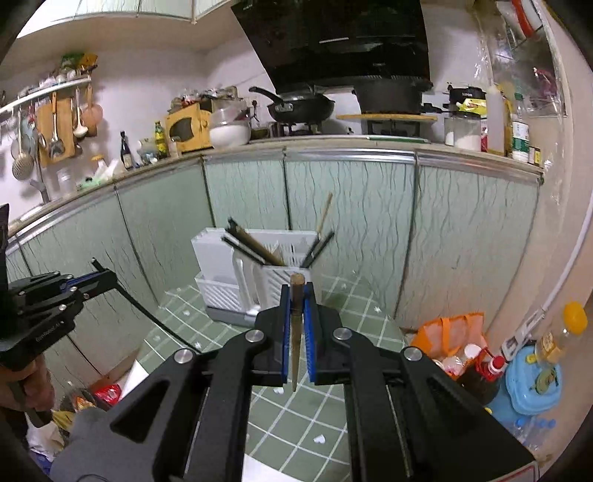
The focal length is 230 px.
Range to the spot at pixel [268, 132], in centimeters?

112.3 cm or so.

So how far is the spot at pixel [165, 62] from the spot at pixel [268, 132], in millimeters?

Best guess: 1034 mm.

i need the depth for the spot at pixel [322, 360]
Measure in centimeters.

It's 7.1 cm away.

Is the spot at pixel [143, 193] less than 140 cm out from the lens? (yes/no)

yes

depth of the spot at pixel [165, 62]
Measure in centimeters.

Depth: 105.3 cm.

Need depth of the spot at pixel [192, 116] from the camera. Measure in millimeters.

1097 mm, roughly.

